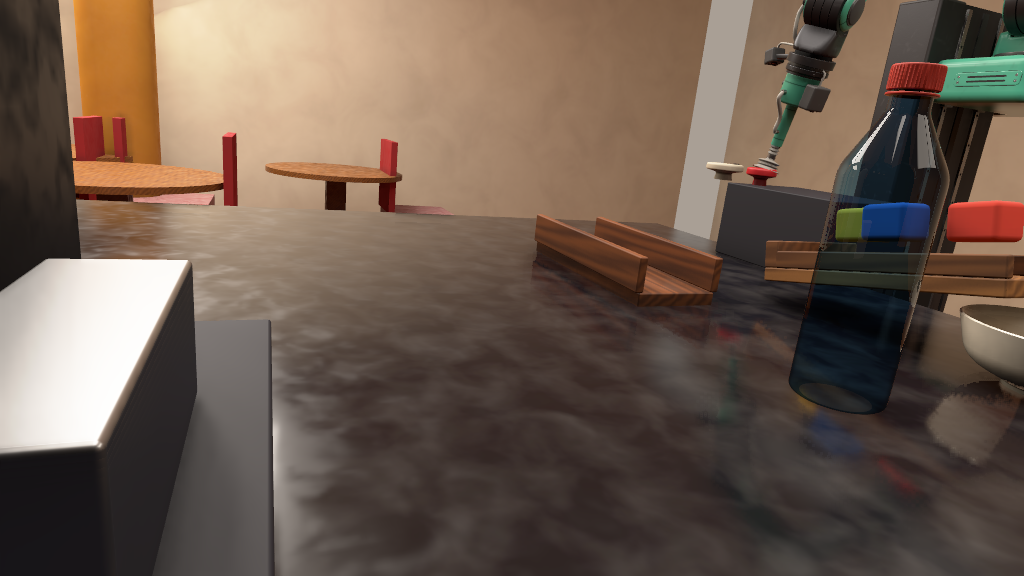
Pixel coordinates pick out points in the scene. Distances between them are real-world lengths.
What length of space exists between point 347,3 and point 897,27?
4.029 metres

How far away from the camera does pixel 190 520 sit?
0.184 meters

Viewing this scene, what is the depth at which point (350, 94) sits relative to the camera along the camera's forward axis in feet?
14.947

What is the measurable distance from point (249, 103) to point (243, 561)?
4746 mm

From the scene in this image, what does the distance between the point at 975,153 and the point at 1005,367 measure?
3.452 ft

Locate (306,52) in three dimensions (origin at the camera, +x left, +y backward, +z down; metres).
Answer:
(1.486, -4.372, -1.703)

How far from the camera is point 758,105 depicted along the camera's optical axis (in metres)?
5.716

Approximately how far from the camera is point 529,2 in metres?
4.847

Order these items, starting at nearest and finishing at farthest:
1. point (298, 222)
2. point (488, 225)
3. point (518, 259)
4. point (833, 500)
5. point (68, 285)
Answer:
1. point (68, 285)
2. point (833, 500)
3. point (518, 259)
4. point (298, 222)
5. point (488, 225)

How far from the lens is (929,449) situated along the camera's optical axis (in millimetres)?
392

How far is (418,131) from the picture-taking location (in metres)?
4.812

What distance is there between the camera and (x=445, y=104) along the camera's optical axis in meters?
4.830

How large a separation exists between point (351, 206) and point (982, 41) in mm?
4210

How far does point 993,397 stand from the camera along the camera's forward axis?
1.623 ft

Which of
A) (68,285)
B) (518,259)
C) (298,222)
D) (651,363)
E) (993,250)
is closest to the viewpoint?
(68,285)

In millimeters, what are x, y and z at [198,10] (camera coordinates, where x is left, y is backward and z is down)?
(2110, -4070, -1868)

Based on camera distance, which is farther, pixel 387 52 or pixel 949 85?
pixel 387 52

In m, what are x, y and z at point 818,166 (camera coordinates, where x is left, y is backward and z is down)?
(-2.583, -5.096, -1.024)

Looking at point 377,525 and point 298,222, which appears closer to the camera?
point 377,525

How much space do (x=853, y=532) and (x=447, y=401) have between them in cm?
23.4

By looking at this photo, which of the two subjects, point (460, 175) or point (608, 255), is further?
point (460, 175)

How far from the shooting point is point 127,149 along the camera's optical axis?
3455 millimetres

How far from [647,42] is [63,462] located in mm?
5783
